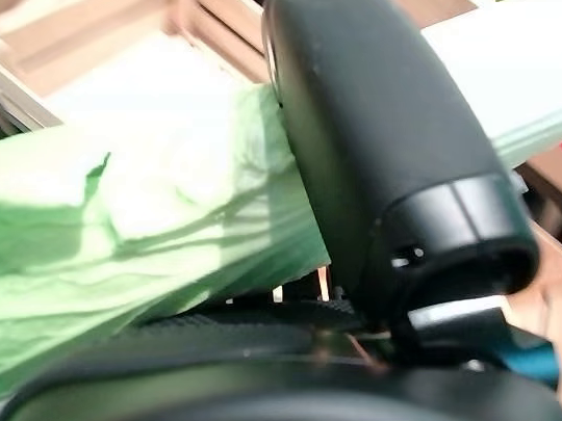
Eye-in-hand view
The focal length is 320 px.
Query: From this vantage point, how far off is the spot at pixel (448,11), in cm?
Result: 40.5cm
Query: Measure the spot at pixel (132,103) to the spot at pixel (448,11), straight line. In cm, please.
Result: 49.4cm
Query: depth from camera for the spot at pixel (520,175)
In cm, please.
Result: 48.9cm
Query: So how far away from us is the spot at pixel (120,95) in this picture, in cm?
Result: 54.1cm
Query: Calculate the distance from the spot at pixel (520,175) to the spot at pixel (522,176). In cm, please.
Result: 0.3cm
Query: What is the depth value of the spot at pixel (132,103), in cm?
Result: 54.1cm
